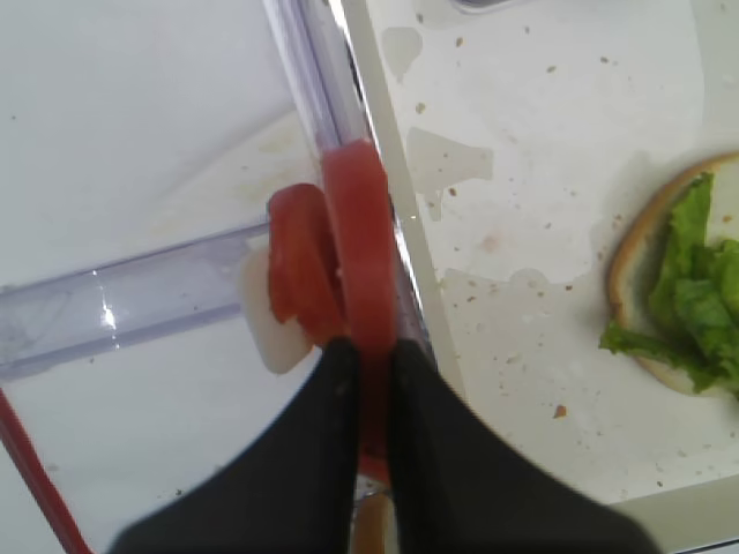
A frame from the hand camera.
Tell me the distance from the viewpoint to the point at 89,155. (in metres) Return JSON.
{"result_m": 0.207}
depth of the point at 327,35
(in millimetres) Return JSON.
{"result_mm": 195}
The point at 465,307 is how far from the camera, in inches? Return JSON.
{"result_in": 8.9}
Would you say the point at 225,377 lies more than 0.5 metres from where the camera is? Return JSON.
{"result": false}
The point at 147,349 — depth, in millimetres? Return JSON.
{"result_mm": 232}
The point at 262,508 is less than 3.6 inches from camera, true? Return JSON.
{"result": true}
